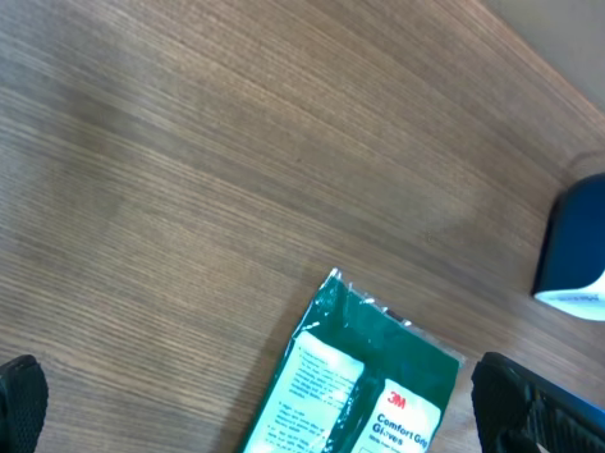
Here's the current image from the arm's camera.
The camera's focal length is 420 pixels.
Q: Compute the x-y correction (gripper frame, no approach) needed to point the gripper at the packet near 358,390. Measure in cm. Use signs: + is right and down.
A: 6.5, 14.3
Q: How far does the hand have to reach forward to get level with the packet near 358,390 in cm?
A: 13.0
